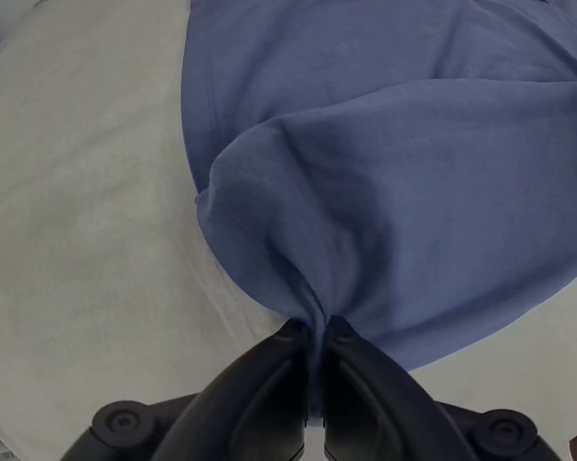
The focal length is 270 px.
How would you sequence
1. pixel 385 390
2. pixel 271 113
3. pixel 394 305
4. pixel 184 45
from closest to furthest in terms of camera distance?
pixel 385 390 → pixel 394 305 → pixel 271 113 → pixel 184 45

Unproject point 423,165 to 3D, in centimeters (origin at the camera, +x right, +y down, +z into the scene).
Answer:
(7.1, -3.4, 12.6)

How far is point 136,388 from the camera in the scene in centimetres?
12.4

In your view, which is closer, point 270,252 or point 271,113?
point 270,252

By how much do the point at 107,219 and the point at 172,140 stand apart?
6.5cm

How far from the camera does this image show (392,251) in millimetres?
118

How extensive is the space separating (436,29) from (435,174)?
0.136 m

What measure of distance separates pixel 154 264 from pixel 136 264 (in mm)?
13

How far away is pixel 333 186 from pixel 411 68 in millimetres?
104

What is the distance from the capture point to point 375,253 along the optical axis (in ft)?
0.393

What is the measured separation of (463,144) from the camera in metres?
0.128

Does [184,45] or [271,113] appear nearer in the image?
[271,113]

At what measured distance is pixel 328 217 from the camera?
0.412 feet

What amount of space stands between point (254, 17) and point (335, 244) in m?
0.176

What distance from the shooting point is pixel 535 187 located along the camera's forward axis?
12.1 centimetres

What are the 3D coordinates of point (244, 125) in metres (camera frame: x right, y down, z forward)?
(-0.026, -0.058, 0.140)

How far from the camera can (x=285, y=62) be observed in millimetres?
148

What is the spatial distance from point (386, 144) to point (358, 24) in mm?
110

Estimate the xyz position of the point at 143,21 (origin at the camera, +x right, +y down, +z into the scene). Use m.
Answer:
(-0.158, -0.207, 0.191)

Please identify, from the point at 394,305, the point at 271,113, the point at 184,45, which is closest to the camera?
the point at 394,305

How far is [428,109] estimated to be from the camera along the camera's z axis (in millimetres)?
128

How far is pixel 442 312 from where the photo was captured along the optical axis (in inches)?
4.54
